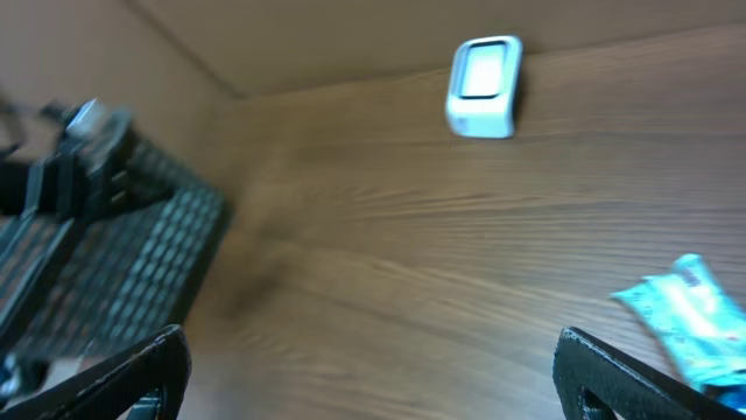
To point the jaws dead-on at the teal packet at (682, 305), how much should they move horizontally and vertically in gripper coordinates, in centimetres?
right 28.3, down 15.0
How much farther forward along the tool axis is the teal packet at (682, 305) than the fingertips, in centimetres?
20.3
